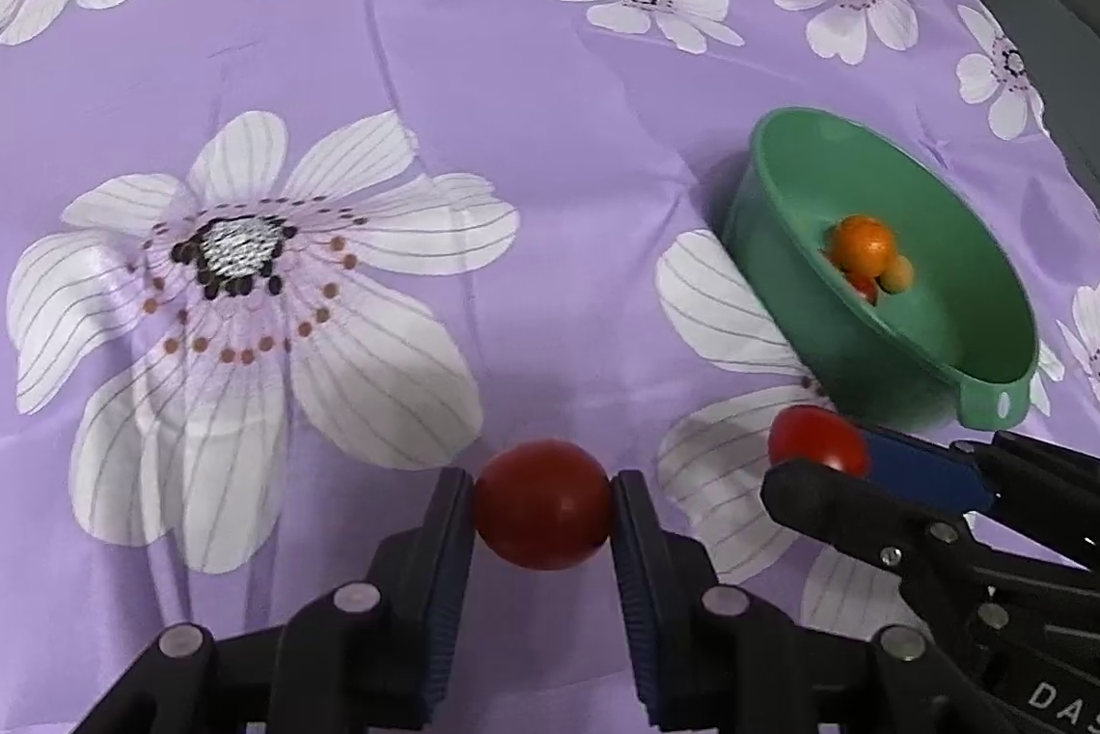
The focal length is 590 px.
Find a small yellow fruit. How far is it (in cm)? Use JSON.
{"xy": [897, 276], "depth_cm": 34.6}
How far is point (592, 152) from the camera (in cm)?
33.3
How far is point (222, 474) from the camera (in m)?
0.185
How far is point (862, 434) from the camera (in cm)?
15.1
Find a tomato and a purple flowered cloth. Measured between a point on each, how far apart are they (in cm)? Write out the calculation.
Tomato: at (544, 498), depth: about 11.0 cm
Purple flowered cloth: at (287, 136), depth: about 28.9 cm
Offset in the image plane: about 20.2 cm
Depth offset = 28.9 - 11.0 = 17.9 cm
Straight-line distance = sqrt(offset in the image plane^2 + depth offset^2) = sqrt(20.2^2 + 17.9^2) = 27.0 cm
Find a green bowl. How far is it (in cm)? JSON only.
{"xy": [909, 346], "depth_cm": 20.8}
